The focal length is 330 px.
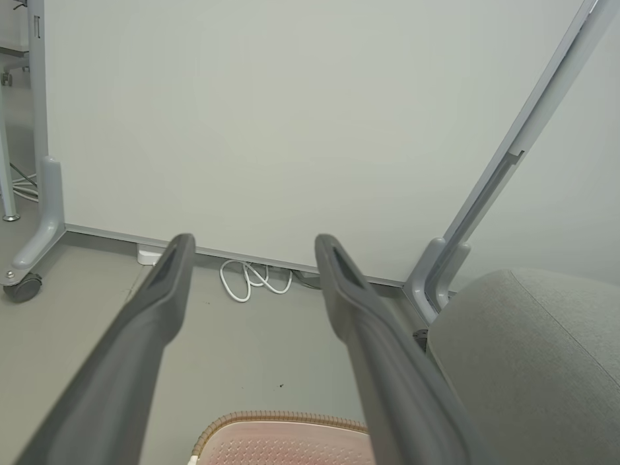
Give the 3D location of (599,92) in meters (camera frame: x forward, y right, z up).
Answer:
(0.740, 0.625, 0.304)

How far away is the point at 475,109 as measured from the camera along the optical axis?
2.365 feet

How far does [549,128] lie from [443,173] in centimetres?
24.7

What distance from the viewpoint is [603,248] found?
1012 mm

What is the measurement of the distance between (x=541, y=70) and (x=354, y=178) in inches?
17.08

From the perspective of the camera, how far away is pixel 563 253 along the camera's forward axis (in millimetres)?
1000

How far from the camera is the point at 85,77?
0.545 meters

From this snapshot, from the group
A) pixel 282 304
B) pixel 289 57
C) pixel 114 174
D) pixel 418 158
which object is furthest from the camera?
pixel 282 304

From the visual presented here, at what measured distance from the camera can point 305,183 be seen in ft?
2.450

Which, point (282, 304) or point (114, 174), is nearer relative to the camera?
point (114, 174)

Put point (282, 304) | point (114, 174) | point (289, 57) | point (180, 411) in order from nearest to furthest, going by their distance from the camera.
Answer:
point (180, 411)
point (289, 57)
point (114, 174)
point (282, 304)

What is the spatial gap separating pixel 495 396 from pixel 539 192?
55.6cm

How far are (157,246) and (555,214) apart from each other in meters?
1.037

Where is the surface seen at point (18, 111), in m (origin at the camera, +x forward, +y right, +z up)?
(1.325, -1.398, 0.581)

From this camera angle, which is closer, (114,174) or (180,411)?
(180,411)

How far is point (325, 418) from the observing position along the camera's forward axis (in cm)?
45.0

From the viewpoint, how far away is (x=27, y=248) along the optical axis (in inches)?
23.57

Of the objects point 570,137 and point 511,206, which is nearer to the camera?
point 570,137

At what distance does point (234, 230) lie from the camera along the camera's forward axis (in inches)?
30.89

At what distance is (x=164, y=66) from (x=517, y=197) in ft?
2.862

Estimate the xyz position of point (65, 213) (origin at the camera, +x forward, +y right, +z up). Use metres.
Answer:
(0.685, -0.576, 0.043)

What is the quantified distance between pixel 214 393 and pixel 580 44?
992mm

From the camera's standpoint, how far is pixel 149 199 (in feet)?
2.304
